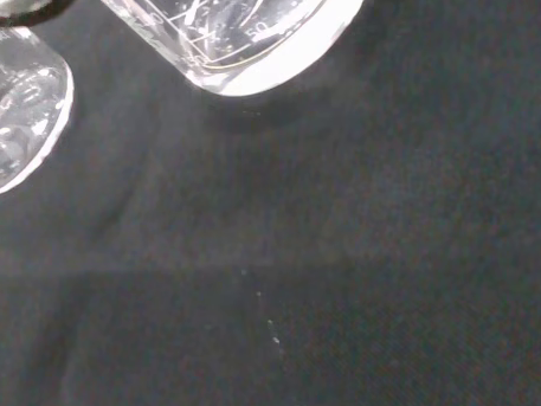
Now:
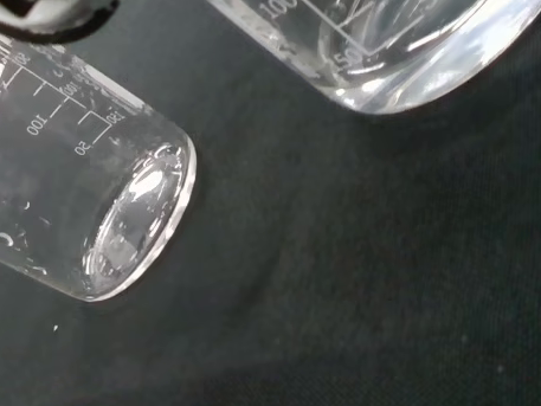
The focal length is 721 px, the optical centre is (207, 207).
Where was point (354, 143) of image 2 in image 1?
[198, 112]
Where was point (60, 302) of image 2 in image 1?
out of view
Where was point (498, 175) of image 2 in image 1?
[283, 164]
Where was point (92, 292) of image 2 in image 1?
out of view
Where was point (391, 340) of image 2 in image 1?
[202, 266]
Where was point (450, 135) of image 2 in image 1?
[260, 125]
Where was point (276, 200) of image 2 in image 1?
[136, 143]
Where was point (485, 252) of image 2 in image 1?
[266, 217]
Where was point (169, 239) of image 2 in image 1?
[47, 156]
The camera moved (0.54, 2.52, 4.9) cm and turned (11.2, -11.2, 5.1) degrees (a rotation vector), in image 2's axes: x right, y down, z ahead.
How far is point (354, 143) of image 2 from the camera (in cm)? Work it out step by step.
Same point in image 1: (198, 112)
Lens distortion: small
Corrected for the turn = (198, 112) rotated by (-11.2, 11.2, -5.1) degrees = (338, 248)
Parallax in y = 248 - 143 = 105 px
Pixels from centre = 248 - 207 = 41 px
Depth = (focal length * move down - pixels from centre * move ahead) / parallax = (721 * 2.52 - 41 * 4.9) / 105 = (1816.92 - 200.9) / 105 = 1616.02 / 105 = 15.4 cm
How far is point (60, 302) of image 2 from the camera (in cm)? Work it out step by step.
Same point in image 1: out of view, so can't triangulate
Estimated depth ~ 24.3 cm
